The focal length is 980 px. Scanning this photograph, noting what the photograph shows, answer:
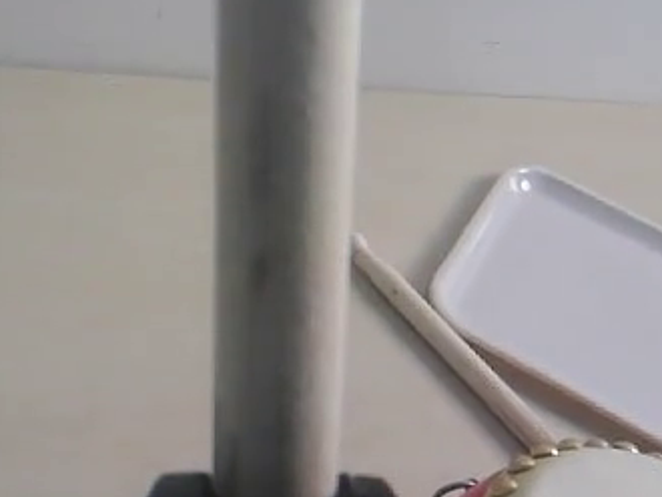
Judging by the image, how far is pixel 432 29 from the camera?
689 millimetres

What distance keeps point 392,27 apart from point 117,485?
39.0 cm

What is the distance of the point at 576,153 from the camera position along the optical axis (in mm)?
725

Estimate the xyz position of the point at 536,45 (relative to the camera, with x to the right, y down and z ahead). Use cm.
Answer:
(14.7, -14.6, 72.8)

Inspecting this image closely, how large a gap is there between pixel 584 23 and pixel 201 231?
1.132 ft

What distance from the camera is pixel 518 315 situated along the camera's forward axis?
1.859 ft

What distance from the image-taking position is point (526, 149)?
27.95 inches

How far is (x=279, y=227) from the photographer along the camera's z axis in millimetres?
92

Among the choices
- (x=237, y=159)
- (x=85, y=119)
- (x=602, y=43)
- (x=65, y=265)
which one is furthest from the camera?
(x=602, y=43)

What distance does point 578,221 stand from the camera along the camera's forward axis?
657 millimetres

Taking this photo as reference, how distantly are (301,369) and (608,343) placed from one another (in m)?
0.503

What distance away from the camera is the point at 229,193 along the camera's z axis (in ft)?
0.305

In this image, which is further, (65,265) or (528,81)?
(528,81)

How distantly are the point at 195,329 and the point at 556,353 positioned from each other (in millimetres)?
202

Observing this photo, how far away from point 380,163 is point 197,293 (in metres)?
0.189

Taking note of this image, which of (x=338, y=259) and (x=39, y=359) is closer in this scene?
(x=338, y=259)

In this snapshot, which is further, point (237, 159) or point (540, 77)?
point (540, 77)

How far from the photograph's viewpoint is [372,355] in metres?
0.508

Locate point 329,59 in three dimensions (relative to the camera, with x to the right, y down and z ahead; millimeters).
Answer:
(0, -17, 89)

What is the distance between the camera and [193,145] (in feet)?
1.972

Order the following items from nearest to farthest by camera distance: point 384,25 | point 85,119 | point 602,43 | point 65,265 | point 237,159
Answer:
1. point 237,159
2. point 65,265
3. point 85,119
4. point 384,25
5. point 602,43

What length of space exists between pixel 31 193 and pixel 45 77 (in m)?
0.114

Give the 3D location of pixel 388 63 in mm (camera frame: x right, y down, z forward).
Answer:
(39, -129, 697)
